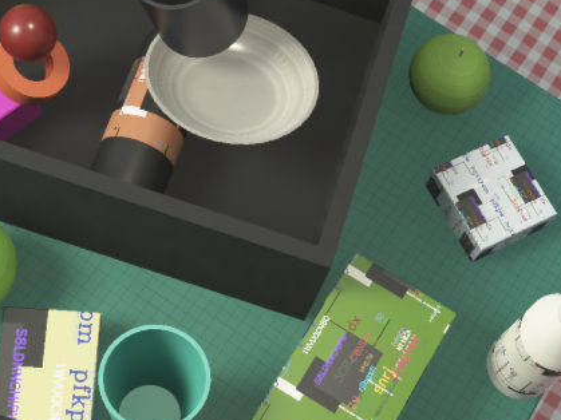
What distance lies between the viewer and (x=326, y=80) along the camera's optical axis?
1.018m

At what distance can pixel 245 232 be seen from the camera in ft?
2.707

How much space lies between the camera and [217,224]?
82.5 cm

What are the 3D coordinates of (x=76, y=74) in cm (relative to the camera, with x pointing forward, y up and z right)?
(98.8, 11.2, -16.8)

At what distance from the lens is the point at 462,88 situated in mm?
974

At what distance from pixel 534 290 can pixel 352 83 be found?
236 millimetres

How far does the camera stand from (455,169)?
97.0 centimetres

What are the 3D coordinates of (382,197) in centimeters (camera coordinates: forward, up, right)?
(98.5, 1.1, 8.5)

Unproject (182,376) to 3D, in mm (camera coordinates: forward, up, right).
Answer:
(850, -120, -70)

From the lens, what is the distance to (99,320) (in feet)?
2.886

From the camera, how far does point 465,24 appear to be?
200.4 centimetres

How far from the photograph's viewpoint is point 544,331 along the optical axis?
83.4 cm

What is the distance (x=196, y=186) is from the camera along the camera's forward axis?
962 mm
